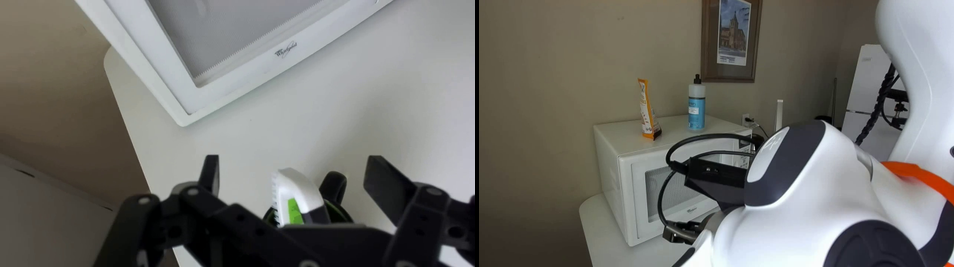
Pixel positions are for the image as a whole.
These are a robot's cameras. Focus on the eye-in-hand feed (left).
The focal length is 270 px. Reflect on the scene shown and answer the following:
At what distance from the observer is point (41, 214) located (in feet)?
2.80

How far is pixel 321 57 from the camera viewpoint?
49.0 centimetres

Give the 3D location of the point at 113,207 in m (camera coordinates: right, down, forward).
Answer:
(-0.544, 0.316, 1.181)

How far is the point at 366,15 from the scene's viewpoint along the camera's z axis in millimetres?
470

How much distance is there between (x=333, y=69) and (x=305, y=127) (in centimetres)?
12.3

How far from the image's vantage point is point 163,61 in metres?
0.36

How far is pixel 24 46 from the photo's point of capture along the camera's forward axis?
2.144 ft

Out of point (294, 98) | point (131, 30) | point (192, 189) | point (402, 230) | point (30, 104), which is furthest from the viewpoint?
point (30, 104)

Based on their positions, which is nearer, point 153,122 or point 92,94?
point 153,122

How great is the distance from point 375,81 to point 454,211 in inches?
14.53

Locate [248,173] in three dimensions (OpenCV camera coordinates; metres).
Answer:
(0.014, 0.059, 0.418)

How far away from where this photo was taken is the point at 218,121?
19.00 inches

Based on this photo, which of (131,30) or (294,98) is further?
(294,98)

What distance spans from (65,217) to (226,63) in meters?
0.86

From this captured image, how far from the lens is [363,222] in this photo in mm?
340

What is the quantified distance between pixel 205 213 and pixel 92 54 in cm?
77.5

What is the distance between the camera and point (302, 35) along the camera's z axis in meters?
0.43

